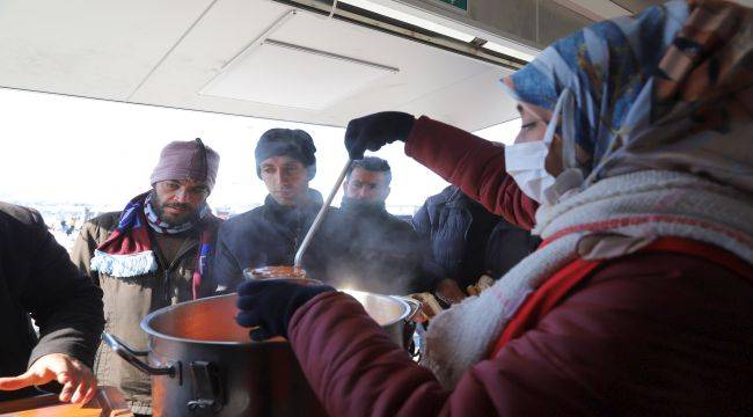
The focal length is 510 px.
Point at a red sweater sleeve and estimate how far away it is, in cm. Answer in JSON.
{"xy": [470, 168], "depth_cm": 130.0}
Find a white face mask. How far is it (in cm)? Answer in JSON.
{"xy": [536, 156], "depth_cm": 88.5}
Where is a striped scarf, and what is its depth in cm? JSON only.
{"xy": [139, 243], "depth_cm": 197.5}
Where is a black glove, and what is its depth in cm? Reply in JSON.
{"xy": [272, 305], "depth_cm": 85.9}
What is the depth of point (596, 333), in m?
0.624
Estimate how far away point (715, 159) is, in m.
0.693
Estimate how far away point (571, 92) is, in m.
0.802
